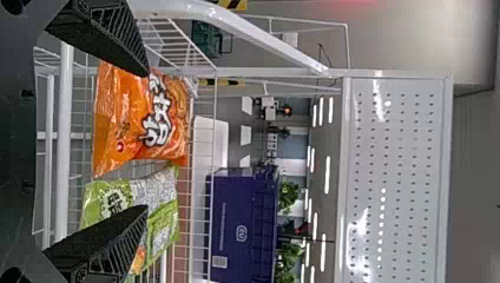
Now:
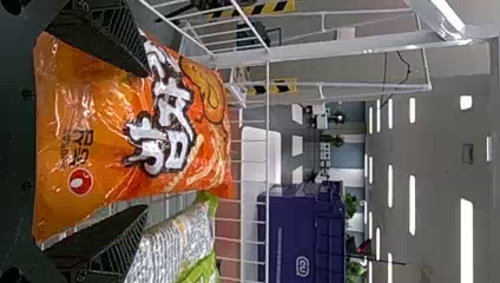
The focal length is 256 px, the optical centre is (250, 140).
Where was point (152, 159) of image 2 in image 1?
[151, 138]
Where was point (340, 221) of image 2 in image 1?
[272, 196]
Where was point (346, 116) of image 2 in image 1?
[292, 109]
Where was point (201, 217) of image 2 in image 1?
[170, 175]
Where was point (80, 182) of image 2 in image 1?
[120, 147]
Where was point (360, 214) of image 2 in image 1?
[301, 200]
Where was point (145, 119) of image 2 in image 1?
[149, 117]
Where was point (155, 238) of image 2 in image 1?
[147, 181]
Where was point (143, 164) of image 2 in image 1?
[145, 140]
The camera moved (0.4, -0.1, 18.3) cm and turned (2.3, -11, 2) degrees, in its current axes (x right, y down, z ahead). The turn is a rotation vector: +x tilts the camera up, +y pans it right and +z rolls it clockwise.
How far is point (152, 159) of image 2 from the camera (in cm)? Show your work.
Match in image 1: (151, 138)
Lens distortion: small
Corrected for the turn = (151, 138) rotated by (-2.3, 11, -2) degrees = (204, 151)
Parallax in x = 204 − 152 = 52 px
Pixels from centre = 204 − 250 = -46 px
Depth = (focal length × move right − pixels from centre × move ahead) / parallax = (256 × 0.4 − (-46) × 18.3) / 52 = (102.4 − (-841.8)) / 52 = 944.2 / 52 = 18.2 cm
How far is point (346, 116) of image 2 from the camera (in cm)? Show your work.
Match in image 1: (292, 109)
Lens distortion: small
Corrected for the turn = (292, 109) rotated by (-2.3, 11, -2) degrees = (343, 116)
Parallax in x = 343 − 346 = -3 px, too small to triangulate
Estimated depth ≈ 757.5 cm
